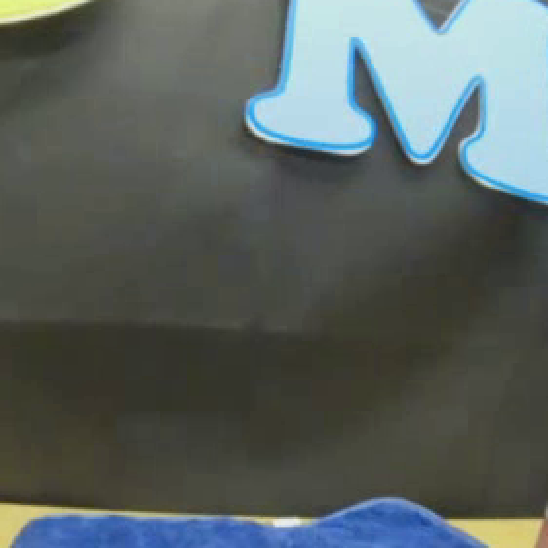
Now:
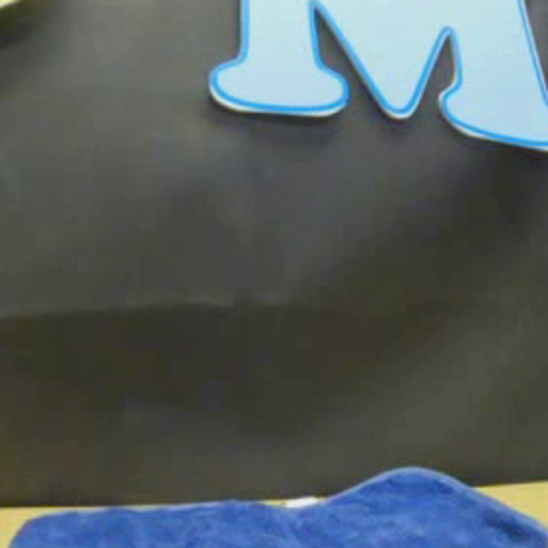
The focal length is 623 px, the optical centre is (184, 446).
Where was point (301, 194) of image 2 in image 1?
[319, 228]
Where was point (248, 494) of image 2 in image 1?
[239, 510]
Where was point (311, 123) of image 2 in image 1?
[336, 160]
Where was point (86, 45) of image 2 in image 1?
[132, 59]
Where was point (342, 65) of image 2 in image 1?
[373, 105]
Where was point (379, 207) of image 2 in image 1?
[390, 247]
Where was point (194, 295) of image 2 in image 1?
[206, 316]
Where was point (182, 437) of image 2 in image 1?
[178, 450]
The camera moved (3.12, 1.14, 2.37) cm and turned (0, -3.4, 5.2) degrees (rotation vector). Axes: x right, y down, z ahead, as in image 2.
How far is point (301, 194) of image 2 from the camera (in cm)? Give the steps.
Same point in image 1: (319, 228)
Lens distortion: too large to triangulate
Depth by eye ≈ 49.2 cm
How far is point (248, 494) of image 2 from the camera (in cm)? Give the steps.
Same point in image 1: (239, 510)
Lens distortion: too large to triangulate
Depth by eye ≈ 58.4 cm
